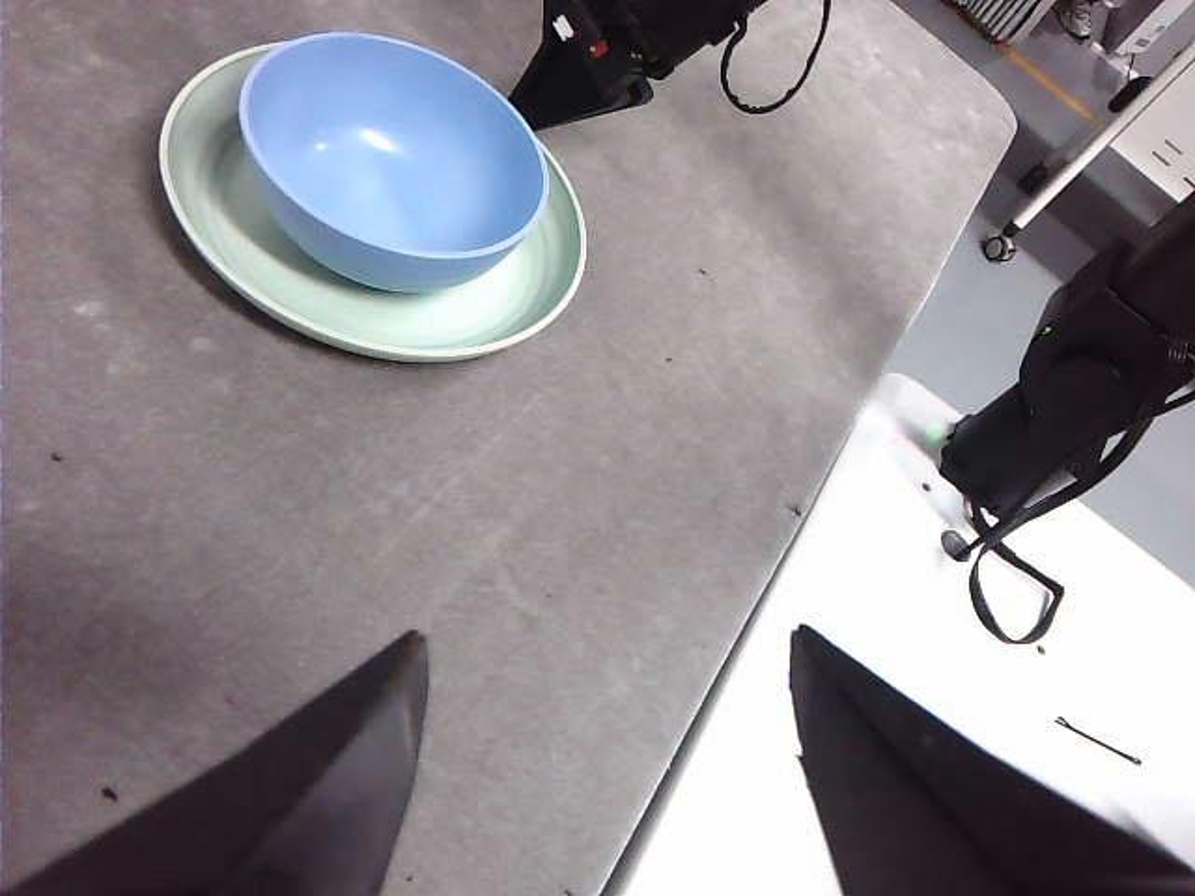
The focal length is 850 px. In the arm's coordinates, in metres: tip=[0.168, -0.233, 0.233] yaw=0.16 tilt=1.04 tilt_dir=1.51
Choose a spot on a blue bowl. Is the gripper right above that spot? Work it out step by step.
Blue bowl: at (404, 172)
Going straight down, the gripper lands: below the picture
Error right in the picture ≈ -0.048 m
Error up in the picture ≈ 0.336 m
Picture right, in the arm's axes = (cos(yaw), sin(yaw)) = (cos(0.16), sin(0.16)) = (0.987, 0.159)
Picture up, in the arm's axes = (-sin(yaw), cos(yaw)) = (-0.159, 0.987)
Move = error right × picture right + error up × picture up = -0.048 × (0.987, 0.159) + 0.336 × (-0.159, 0.987) = (-0.101, 0.324) m
Goal = tip + move = (0.168, -0.233) + (-0.101, 0.324) = (0.067, 0.091) m
Length of the move = √((-0.101)² + 0.324²) = 0.339 m
Lined up (within 0.02 m)? 0.339 ≥ 0.02, so no
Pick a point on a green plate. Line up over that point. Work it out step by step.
Green plate: at (492, 312)
Going straight down, the gripper lands: below the picture
Error right in the picture ≈ 0.008 m
Error up in the picture ≈ 0.261 m
Picture right, in the arm's axes = (cos(yaw), sin(yaw)) = (cos(0.16), sin(0.16)) = (0.987, 0.159)
Picture up, in the arm's axes = (-sin(yaw), cos(yaw)) = (-0.159, 0.987)
Move = error right × picture right + error up × picture up = 0.008 × (0.987, 0.159) + 0.261 × (-0.159, 0.987) = (-0.034, 0.259) m
Goal = tip + move = (0.168, -0.233) + (-0.034, 0.259) = (0.134, 0.026) m
Length of the move = √((-0.034)² + 0.259²) = 0.261 m
Lined up already (within 0.02 m)? 0.261 ≥ 0.02, so no
